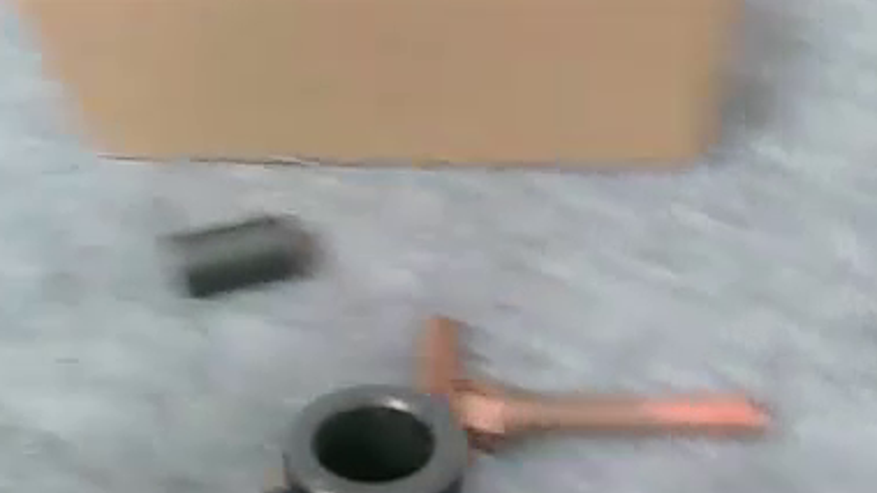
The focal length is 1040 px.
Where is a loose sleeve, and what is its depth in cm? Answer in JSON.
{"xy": [241, 258], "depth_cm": 28.6}
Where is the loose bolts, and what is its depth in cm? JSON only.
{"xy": [598, 415], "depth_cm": 25.7}
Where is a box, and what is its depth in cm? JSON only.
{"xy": [364, 54], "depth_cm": 27.9}
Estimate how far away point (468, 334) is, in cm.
28.4
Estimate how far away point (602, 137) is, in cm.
29.8
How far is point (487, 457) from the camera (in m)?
0.264
